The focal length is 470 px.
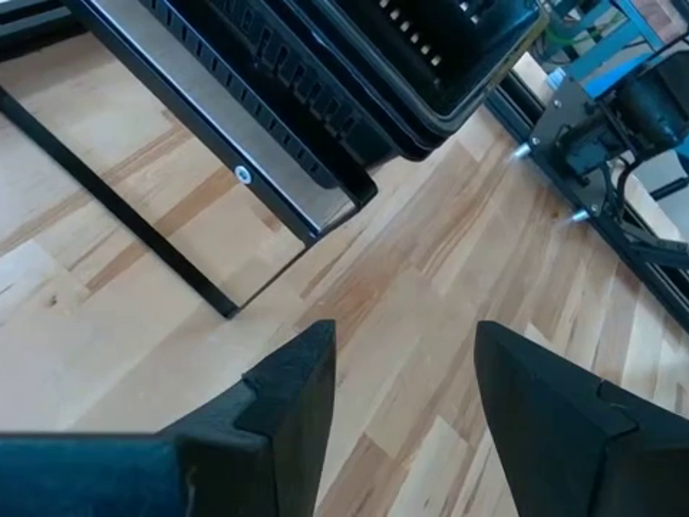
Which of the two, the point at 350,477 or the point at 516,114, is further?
the point at 516,114

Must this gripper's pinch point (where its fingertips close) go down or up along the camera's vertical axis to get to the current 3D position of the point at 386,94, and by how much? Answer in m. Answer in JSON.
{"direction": "up", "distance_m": 0.062}

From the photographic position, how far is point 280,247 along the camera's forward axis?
0.336m

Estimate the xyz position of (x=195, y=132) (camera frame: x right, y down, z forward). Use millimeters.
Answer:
(-55, -47, 176)

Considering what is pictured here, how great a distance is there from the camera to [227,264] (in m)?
0.311

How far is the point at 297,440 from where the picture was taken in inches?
2.70

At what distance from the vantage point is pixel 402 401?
33.5 cm

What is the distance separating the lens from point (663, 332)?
0.552 metres

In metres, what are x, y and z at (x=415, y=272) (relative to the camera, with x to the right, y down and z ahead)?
(0.060, 0.012, 0.389)

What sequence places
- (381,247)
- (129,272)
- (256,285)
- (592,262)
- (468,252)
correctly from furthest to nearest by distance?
(592,262) → (468,252) → (381,247) → (256,285) → (129,272)

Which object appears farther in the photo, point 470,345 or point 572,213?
point 572,213

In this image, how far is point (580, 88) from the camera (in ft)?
2.081

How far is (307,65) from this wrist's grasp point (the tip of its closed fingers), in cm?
8.3

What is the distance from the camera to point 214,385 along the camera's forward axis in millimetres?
278

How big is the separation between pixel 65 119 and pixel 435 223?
0.291m

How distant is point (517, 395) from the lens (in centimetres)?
8.0

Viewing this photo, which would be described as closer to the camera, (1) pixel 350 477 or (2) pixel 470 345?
(1) pixel 350 477

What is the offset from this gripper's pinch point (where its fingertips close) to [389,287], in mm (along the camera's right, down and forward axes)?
(20, 3, 261)

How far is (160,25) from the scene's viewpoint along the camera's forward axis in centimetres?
16.4

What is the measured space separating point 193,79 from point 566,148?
489 mm

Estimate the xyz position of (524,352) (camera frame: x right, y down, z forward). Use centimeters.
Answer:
(3.4, 1.7, 8.4)

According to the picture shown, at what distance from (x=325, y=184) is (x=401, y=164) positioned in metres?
0.288

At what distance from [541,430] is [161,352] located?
0.243 metres

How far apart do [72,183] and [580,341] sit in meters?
0.462

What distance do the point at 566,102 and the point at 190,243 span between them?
0.525 m

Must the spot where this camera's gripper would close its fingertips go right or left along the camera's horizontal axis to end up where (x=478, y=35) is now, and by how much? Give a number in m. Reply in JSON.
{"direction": "right", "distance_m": 0.041}

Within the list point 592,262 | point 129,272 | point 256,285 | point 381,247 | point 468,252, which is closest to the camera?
point 129,272
